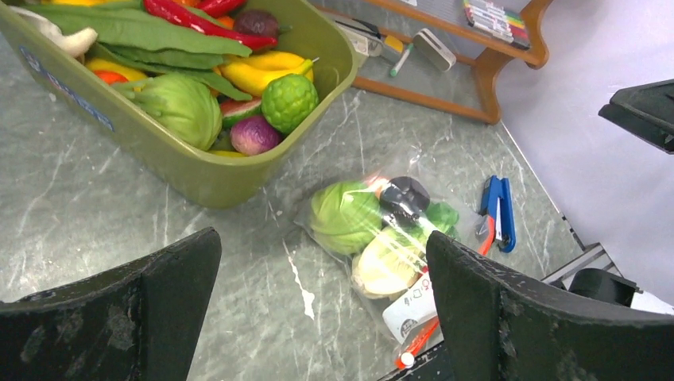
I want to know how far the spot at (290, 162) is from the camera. 535 millimeters
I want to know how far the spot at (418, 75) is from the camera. 751 millimeters
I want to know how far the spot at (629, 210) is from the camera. 673 millimeters
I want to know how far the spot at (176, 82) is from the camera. 373 millimeters
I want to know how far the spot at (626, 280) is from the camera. 472 millimeters
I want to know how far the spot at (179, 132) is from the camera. 373 millimeters
